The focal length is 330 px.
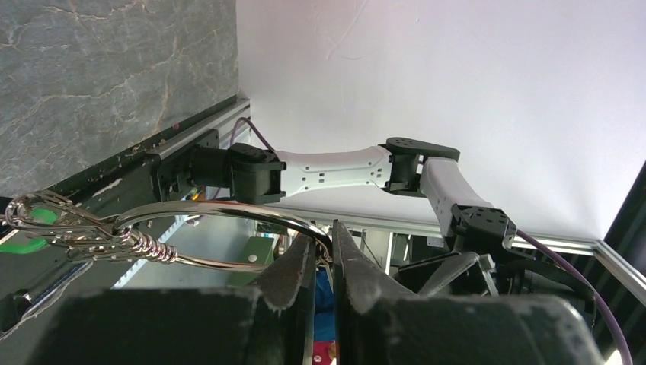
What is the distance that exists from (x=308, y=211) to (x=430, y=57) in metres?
0.481

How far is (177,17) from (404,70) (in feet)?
1.522

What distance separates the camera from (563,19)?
0.647 meters

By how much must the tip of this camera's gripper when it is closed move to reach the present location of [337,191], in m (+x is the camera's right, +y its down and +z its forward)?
(0.025, 0.003, 0.716)

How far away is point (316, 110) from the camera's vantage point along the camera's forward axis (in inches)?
30.65

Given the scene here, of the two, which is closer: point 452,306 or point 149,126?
point 452,306

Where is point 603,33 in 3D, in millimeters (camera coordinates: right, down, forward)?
(549, -299, 649)

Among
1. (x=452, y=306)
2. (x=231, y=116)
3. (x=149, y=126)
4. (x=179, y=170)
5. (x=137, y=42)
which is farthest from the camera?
(x=231, y=116)

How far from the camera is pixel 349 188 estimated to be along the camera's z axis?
2.818 ft

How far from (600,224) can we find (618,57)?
41.0 centimetres

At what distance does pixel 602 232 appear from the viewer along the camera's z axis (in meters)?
0.835

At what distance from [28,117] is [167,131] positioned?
202 millimetres

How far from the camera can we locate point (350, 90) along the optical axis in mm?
751

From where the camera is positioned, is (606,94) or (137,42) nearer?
(137,42)

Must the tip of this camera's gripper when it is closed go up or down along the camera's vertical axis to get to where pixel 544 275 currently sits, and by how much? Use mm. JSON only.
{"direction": "down", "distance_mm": 65}

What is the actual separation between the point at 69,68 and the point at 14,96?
2.25 inches

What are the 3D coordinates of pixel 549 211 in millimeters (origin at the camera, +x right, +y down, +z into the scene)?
(561, 73, 826)

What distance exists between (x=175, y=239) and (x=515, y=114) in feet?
2.422

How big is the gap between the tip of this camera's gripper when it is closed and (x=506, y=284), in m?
0.238

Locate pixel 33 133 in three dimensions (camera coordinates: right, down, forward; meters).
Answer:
(-0.241, -0.041, 0.266)

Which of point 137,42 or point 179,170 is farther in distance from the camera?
point 179,170

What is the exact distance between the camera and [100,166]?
0.348 m

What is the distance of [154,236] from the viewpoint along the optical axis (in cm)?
44.4

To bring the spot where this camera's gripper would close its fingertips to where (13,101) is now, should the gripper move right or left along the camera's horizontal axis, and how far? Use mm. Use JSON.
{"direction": "left", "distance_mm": 238}

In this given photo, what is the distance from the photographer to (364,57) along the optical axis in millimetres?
717

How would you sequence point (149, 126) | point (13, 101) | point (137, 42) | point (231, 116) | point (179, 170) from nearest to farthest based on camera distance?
1. point (13, 101)
2. point (137, 42)
3. point (149, 126)
4. point (179, 170)
5. point (231, 116)

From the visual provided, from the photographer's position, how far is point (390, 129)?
2.559 ft
